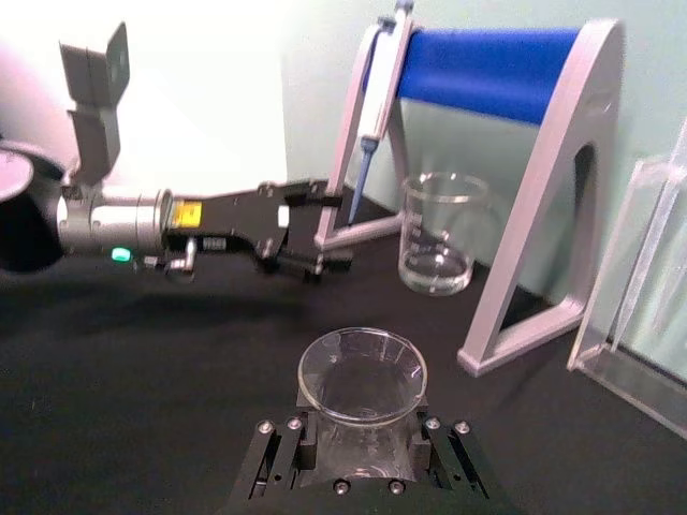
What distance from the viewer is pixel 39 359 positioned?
38.0 centimetres

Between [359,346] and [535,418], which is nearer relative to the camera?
[359,346]

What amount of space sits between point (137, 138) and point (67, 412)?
74.2cm

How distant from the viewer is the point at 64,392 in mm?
346

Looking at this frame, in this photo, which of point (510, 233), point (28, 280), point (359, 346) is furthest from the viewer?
point (28, 280)

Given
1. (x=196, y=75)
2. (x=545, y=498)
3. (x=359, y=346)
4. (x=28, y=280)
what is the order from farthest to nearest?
(x=196, y=75), (x=28, y=280), (x=545, y=498), (x=359, y=346)

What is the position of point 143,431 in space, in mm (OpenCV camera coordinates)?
(-147, 130, 312)

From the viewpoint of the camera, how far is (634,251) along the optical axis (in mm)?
334

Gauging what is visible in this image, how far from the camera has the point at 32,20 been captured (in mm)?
764

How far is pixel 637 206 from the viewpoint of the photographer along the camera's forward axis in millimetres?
307

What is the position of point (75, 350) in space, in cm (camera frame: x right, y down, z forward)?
(-24.8, 8.7, 39.2)

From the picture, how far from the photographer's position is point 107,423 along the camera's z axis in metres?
0.319

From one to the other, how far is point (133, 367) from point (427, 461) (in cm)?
31.9

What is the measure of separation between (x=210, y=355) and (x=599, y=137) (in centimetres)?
36.8

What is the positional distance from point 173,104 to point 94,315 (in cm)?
63.1

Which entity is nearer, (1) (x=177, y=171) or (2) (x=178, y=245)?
(2) (x=178, y=245)

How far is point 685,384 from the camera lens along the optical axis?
0.359 metres

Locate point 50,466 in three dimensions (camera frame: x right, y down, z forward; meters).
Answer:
(-0.199, 0.143, 0.287)

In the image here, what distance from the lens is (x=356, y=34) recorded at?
680mm

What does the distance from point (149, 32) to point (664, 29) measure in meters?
0.865

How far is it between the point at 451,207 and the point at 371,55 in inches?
8.06

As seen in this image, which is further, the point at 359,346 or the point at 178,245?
the point at 178,245

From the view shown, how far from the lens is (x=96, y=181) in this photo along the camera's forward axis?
294 mm
